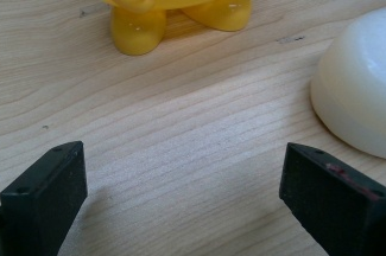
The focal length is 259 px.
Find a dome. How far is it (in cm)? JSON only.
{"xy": [367, 83], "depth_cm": 9.9}
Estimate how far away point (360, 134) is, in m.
0.109
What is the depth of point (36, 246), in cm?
6.4
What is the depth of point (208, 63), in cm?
14.6
